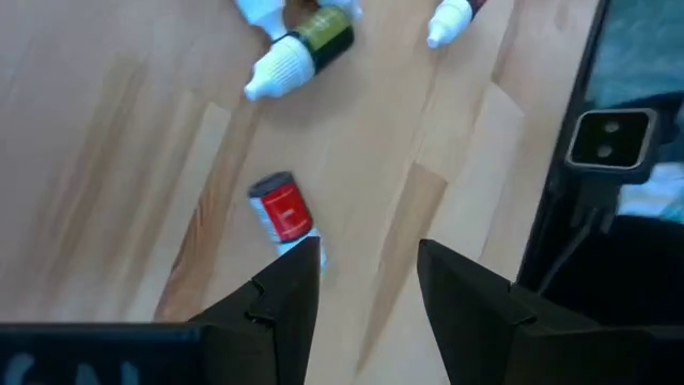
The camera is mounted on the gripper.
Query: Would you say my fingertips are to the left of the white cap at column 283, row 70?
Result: No.
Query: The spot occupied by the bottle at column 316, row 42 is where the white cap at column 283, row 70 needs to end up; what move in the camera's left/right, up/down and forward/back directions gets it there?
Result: Right by 0.012 m, up by 0.012 m, forward by 0.003 m.
